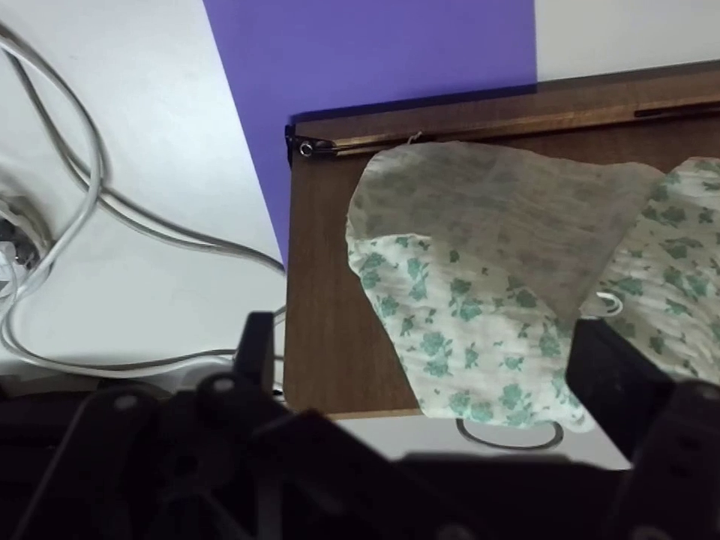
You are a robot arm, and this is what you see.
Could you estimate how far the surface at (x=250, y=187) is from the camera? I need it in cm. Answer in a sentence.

Its depth is about 52.5 cm.

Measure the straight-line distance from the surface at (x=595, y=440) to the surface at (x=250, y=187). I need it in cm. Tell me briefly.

Close to 51.2 cm.

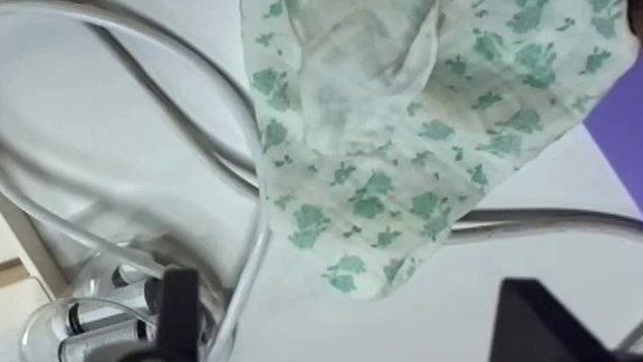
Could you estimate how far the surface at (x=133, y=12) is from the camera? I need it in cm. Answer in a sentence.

Its depth is about 43.7 cm.

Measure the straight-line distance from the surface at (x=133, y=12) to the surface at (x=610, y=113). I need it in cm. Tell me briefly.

Close to 24.7 cm.

